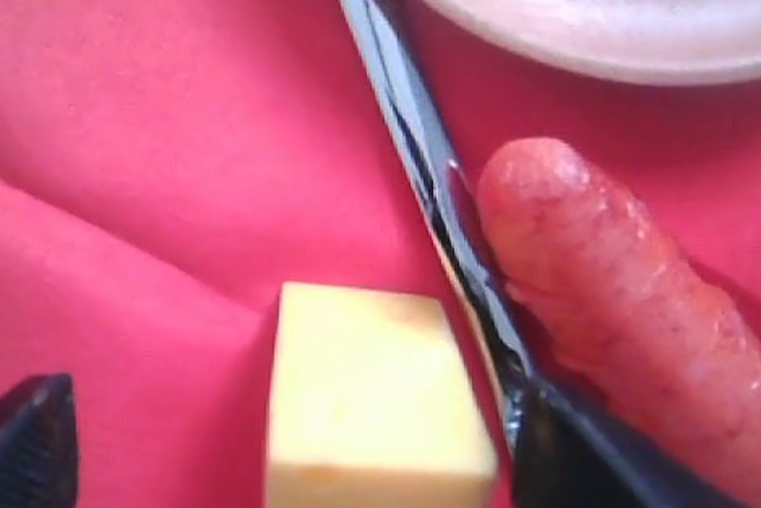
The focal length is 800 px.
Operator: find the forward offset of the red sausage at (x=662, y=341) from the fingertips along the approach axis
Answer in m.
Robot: 0.020 meters
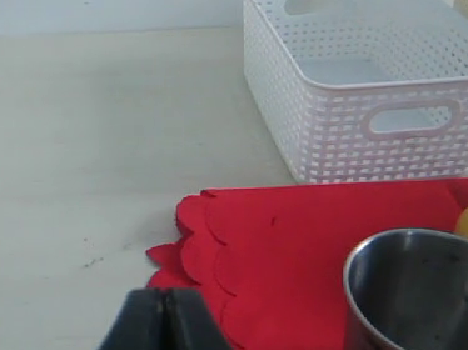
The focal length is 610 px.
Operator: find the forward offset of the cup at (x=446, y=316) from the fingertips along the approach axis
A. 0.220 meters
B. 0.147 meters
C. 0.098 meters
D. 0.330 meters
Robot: B. 0.147 meters
